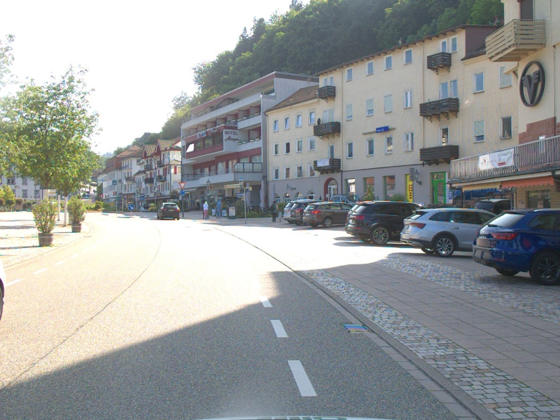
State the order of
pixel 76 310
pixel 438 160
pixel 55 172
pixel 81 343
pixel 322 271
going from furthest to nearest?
pixel 438 160
pixel 55 172
pixel 322 271
pixel 76 310
pixel 81 343

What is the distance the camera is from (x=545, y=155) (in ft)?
62.7

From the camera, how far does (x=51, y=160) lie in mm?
27374

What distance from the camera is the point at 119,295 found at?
9825 mm

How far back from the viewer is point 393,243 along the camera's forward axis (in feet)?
79.0

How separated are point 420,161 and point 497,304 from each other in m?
42.4

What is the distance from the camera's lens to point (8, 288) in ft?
25.5

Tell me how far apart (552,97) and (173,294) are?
19.1 m

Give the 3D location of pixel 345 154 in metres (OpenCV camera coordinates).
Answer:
(6.74, -5.41, 58.36)

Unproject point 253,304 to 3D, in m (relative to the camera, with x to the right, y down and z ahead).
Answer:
(-0.42, 1.45, 9.11)

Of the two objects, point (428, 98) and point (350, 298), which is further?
point (428, 98)

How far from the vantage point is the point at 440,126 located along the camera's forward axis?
158ft

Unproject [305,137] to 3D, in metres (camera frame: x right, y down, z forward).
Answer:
(2.90, -7.88, 64.26)

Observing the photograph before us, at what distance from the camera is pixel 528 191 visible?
81.5ft

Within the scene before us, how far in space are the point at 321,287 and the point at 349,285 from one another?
0.59 metres

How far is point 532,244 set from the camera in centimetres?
1094

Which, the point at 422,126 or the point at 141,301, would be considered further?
the point at 422,126

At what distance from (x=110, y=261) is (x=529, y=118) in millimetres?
18605

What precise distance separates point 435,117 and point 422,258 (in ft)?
112

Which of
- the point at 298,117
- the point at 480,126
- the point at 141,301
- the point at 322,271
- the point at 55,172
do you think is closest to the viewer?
the point at 141,301

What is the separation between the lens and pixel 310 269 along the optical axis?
14136 mm

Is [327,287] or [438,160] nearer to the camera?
[327,287]

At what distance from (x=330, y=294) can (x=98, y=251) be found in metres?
12.3
